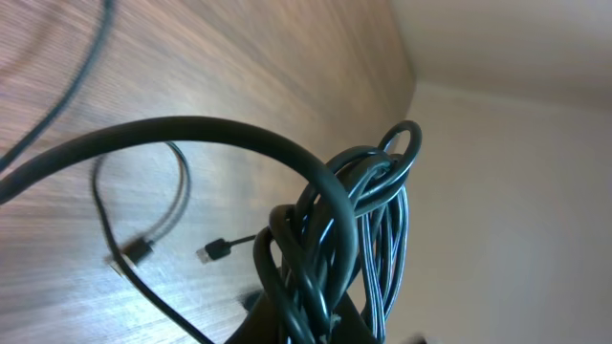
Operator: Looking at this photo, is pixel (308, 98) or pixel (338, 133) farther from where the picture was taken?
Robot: Pixel (338, 133)
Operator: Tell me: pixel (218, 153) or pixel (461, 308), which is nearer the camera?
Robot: Pixel (218, 153)
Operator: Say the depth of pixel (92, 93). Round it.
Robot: Around 20 centimetres
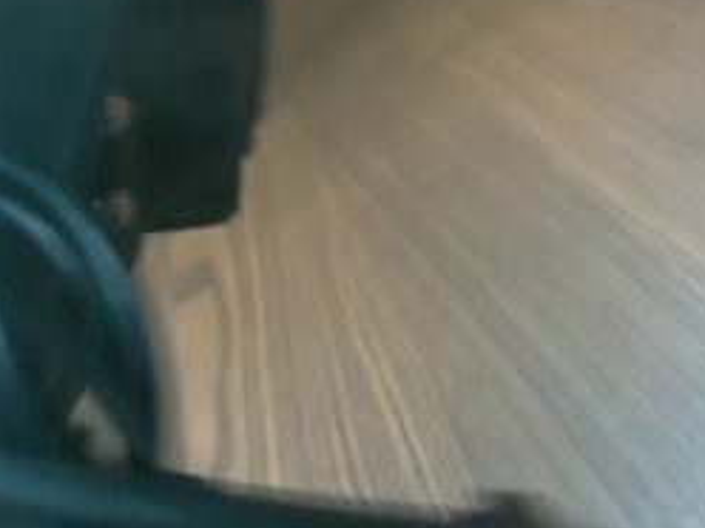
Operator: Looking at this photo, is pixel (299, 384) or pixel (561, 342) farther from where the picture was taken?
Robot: Pixel (299, 384)
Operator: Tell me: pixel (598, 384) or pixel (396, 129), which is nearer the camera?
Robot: Pixel (598, 384)
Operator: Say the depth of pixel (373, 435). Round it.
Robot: Around 45 centimetres
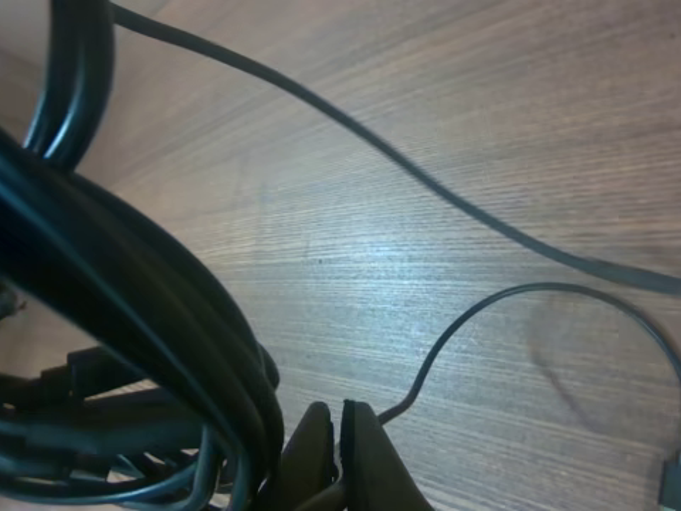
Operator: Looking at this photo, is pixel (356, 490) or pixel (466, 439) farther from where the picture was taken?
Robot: Pixel (466, 439)
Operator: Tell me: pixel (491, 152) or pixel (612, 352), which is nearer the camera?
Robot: Pixel (612, 352)
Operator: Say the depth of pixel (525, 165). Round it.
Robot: Around 24 centimetres
